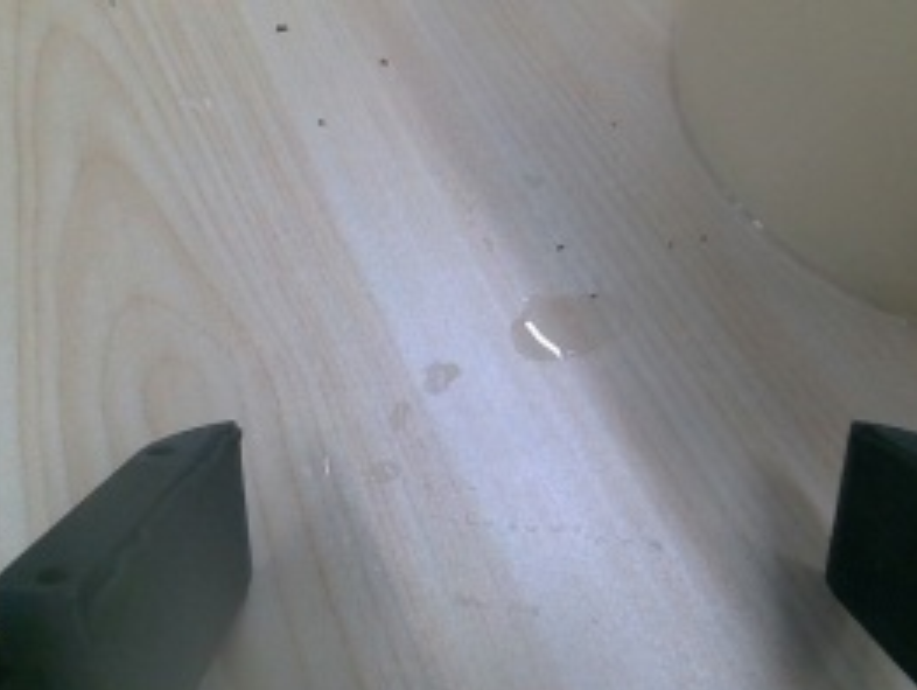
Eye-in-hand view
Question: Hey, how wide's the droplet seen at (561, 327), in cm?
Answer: 1.6 cm

